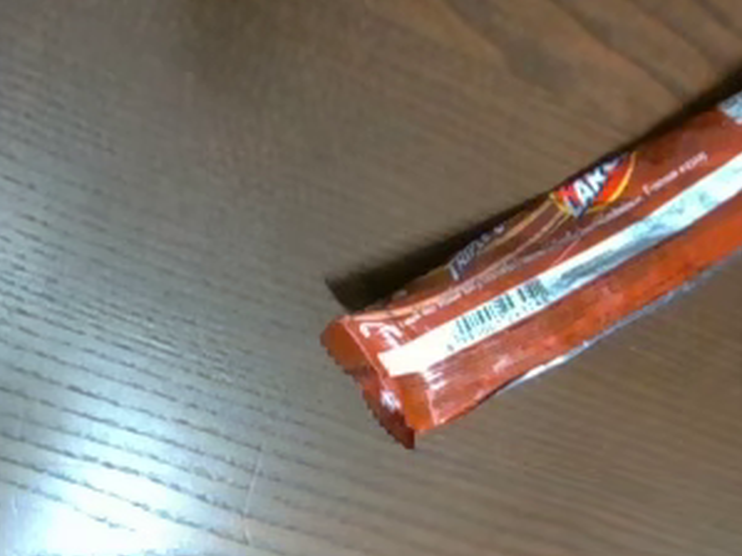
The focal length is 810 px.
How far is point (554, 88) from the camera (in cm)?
24.7
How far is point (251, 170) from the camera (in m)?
0.235
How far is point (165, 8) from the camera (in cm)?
21.7
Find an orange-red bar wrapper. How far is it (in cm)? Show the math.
Pixel: (671, 204)
Edge pixels: (564, 186), (639, 312)
Span in the image = √((639 − 564)² + (312 − 186)²) = 147 px
Physical span ≈ 4.5 cm
Depth = focal length × physical span / span in the image = 810 × 4.5 / 147 = 24.8 cm
